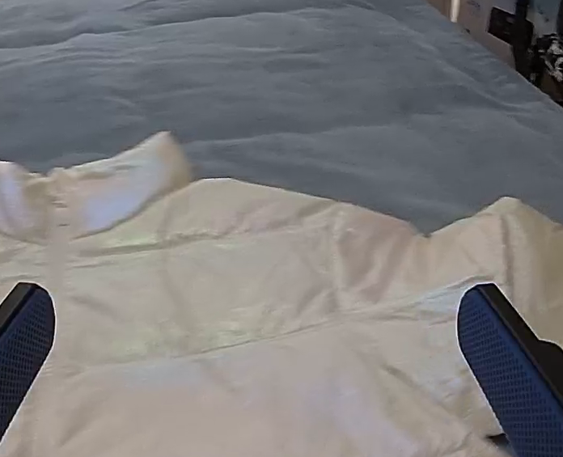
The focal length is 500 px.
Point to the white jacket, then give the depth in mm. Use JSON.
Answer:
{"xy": [221, 329], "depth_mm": 357}

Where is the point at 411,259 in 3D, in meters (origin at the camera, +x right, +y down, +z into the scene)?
(0.107, 0.027, 0.408)

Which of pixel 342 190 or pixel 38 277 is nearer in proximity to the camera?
pixel 38 277

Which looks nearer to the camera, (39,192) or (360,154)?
(39,192)

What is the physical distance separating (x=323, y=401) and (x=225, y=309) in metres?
0.10

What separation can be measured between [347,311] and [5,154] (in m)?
0.45

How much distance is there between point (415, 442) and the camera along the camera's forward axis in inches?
11.09

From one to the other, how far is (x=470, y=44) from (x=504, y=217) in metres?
0.47

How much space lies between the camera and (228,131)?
1.864ft

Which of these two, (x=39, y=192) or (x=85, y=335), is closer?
(x=85, y=335)

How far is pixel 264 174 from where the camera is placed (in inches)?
20.25

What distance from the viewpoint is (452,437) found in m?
0.28

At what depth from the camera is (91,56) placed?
692 millimetres

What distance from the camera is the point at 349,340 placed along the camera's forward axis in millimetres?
343

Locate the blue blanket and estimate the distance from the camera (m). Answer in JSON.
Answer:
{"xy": [172, 54], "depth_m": 0.699}

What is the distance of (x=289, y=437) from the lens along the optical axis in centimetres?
29.2

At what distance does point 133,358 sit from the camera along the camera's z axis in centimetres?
33.7

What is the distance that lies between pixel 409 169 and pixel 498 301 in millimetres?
426

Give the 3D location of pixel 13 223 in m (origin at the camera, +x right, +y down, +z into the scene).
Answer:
(-0.237, 0.002, 0.402)
